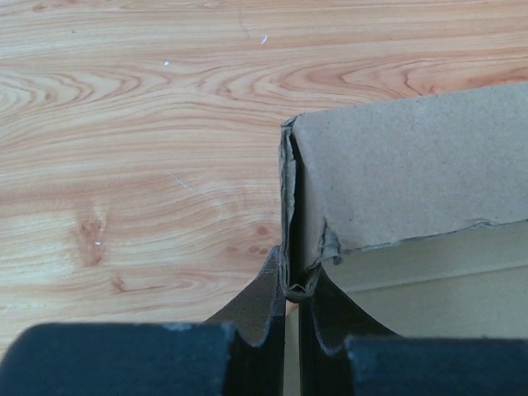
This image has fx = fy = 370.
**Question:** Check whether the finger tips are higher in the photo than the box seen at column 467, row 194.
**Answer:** No.

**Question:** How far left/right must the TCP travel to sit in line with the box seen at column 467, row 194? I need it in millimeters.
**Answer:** The TCP must translate sideways to align with the box, by 39mm right.

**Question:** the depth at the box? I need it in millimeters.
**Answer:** The depth of the box is 81mm.

